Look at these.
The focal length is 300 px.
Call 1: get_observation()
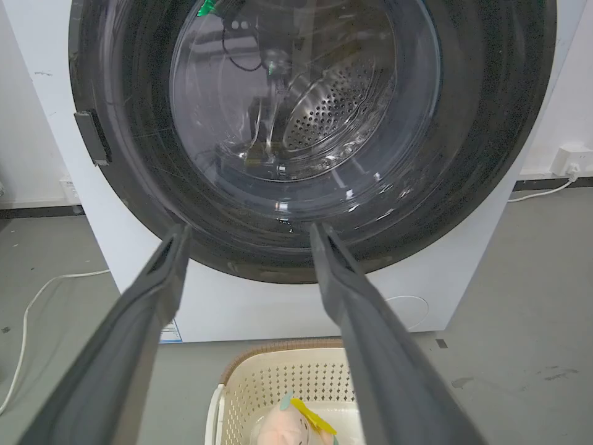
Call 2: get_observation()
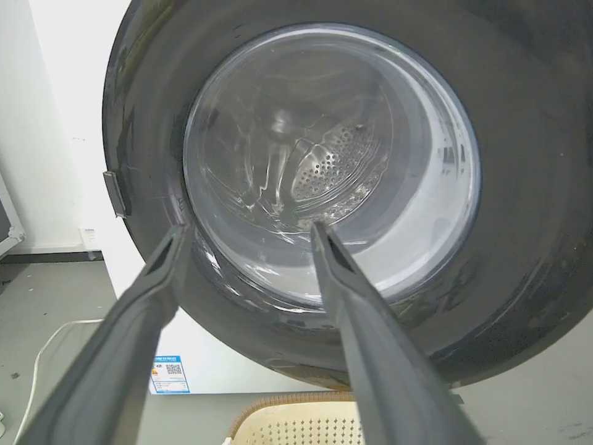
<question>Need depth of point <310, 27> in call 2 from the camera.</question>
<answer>33.0 cm</answer>
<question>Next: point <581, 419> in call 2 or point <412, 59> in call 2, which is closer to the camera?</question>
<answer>point <412, 59> in call 2</answer>
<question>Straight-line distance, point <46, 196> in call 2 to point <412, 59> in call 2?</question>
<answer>113.7 cm</answer>
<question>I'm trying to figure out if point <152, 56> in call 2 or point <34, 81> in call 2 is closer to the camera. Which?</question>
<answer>point <152, 56> in call 2</answer>
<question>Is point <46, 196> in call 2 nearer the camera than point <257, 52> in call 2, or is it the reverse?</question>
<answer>point <257, 52> in call 2</answer>
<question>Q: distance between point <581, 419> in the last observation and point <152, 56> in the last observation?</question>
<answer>90.6 cm</answer>
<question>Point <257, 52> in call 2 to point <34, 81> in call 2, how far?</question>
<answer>85.3 cm</answer>
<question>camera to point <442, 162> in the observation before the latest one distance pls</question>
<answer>37.3 cm</answer>
